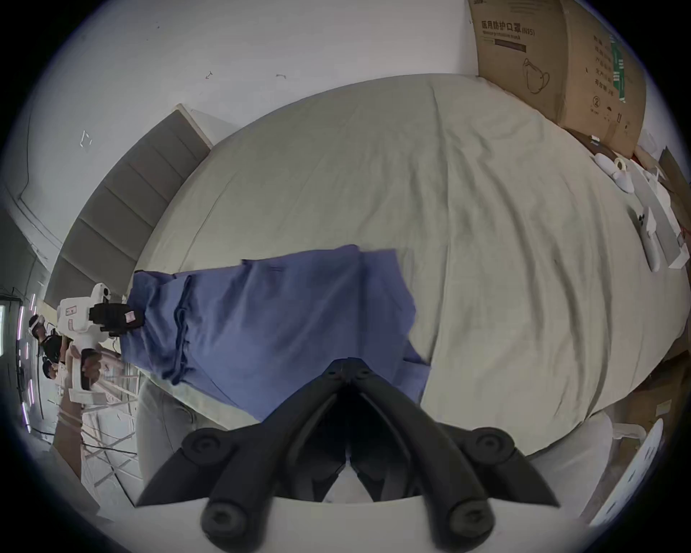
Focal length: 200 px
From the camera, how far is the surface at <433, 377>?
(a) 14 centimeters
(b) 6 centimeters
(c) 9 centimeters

(a) 14 centimeters

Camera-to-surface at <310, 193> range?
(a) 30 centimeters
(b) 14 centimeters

(a) 30 centimeters

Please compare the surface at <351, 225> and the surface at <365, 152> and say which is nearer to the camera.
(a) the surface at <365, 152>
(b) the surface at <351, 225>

(b) the surface at <351, 225>

